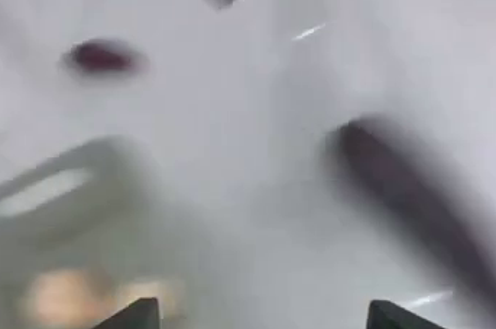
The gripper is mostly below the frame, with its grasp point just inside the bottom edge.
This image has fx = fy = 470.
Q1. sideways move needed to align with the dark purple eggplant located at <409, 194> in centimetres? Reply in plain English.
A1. 8.7 centimeters to the right or so.

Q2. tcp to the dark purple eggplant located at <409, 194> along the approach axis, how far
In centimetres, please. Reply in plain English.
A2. Around 14.1 centimeters to go.

